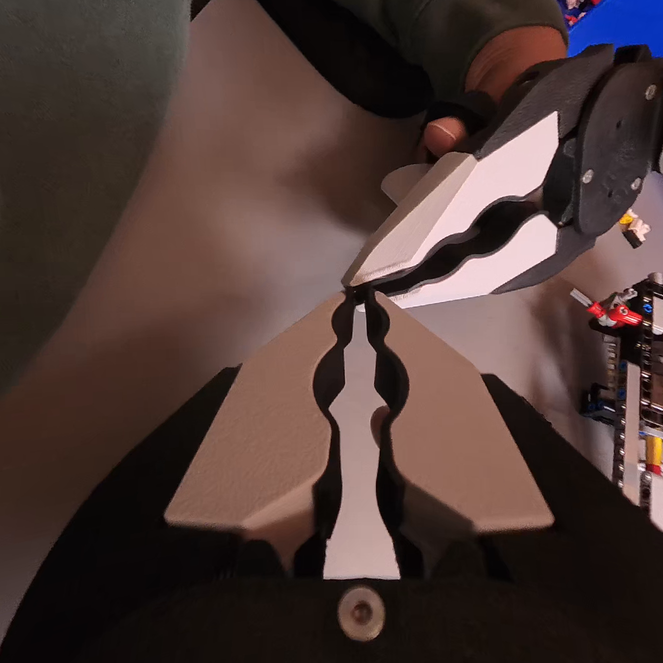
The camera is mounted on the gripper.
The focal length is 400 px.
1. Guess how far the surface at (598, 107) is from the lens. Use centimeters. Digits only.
14.8
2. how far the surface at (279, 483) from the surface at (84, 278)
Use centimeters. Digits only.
14.7
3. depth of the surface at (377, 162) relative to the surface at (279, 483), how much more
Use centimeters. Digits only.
18.5
